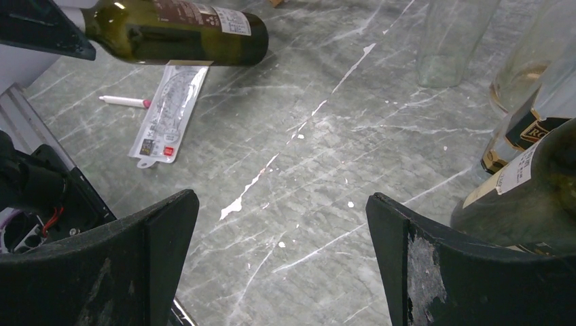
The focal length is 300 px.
Operator: gripper to the wine bottle seen at column 547, row 110: go left or go right?
Robot: Confirmed: right.
Operator: Still short of the wine bottle seen at column 547, row 110 after the jaws advance 1in straight ahead? Return a boolean.
Robot: True
